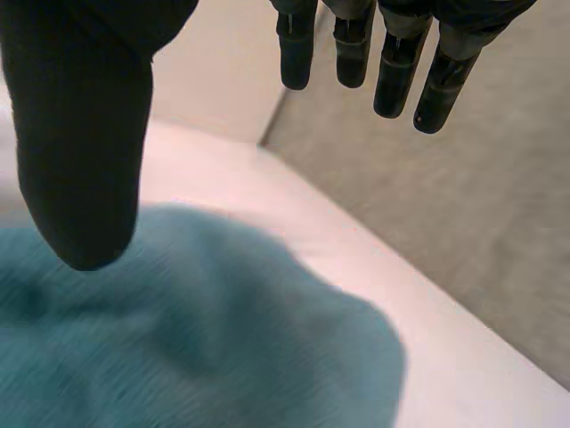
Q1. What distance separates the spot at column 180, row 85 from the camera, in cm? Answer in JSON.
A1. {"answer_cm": 70.3}

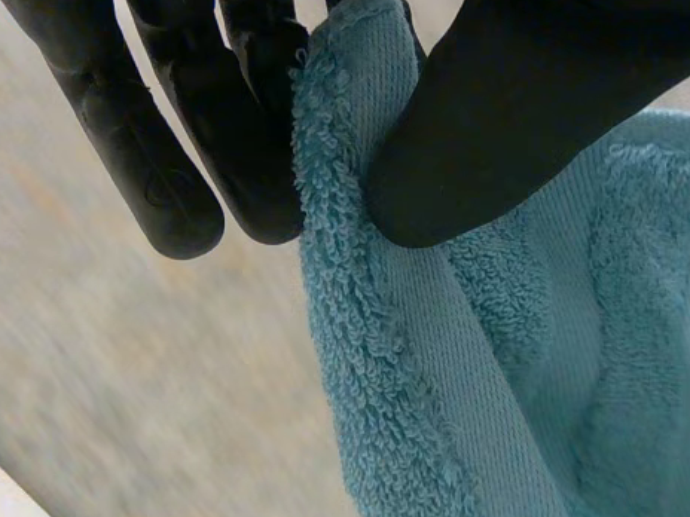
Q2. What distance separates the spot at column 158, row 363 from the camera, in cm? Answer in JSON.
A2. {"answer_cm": 60.8}

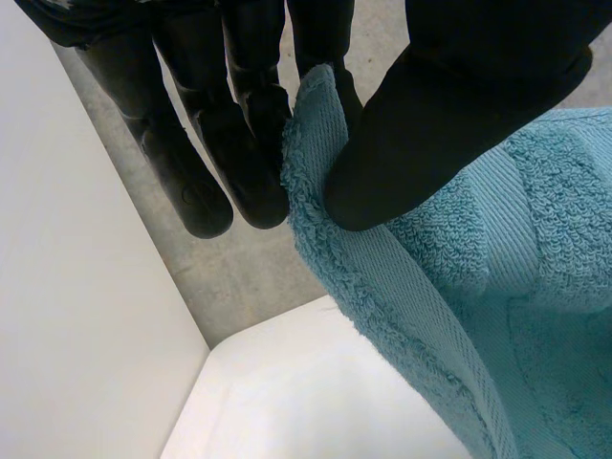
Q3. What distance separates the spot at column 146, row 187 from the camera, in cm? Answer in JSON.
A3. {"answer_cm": 60.1}

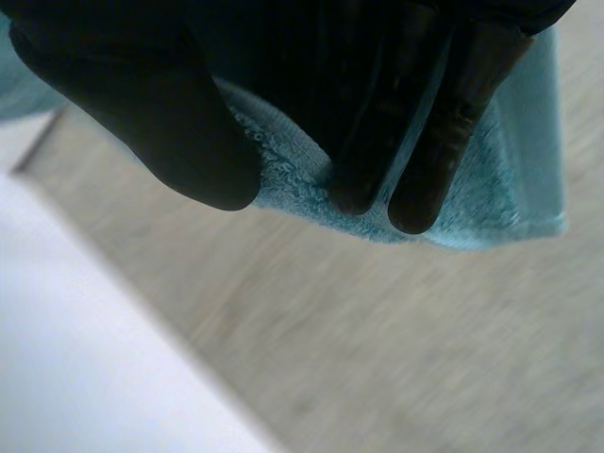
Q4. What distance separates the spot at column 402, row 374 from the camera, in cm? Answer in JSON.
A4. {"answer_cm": 52.3}

